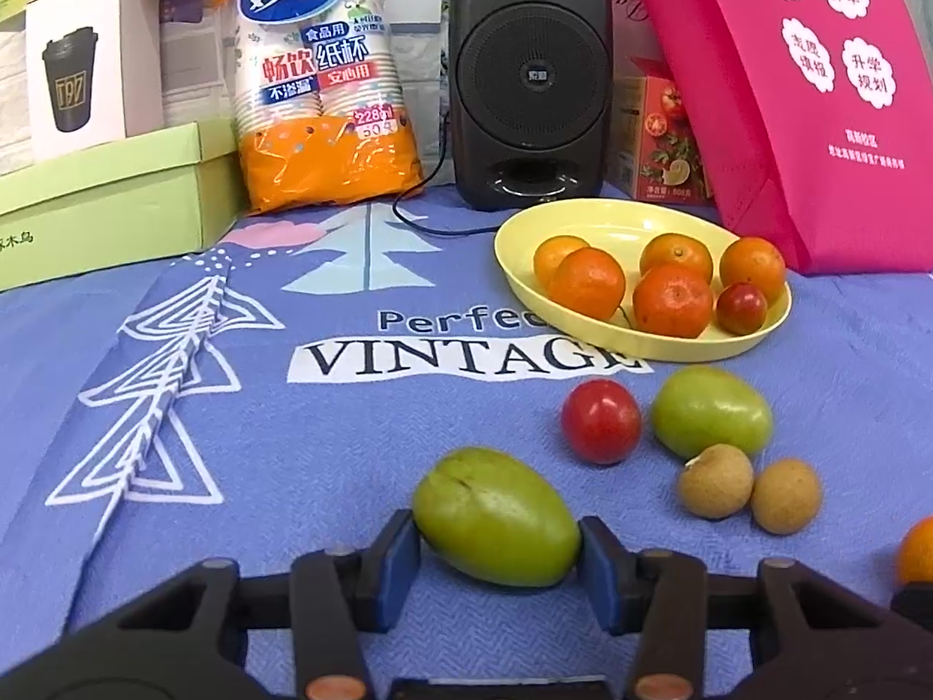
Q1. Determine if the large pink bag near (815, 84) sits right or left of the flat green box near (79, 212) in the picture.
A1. Right

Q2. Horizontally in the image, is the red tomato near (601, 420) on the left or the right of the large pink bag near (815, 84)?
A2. Left

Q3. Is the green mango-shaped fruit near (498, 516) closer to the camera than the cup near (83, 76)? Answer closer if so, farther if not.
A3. Closer

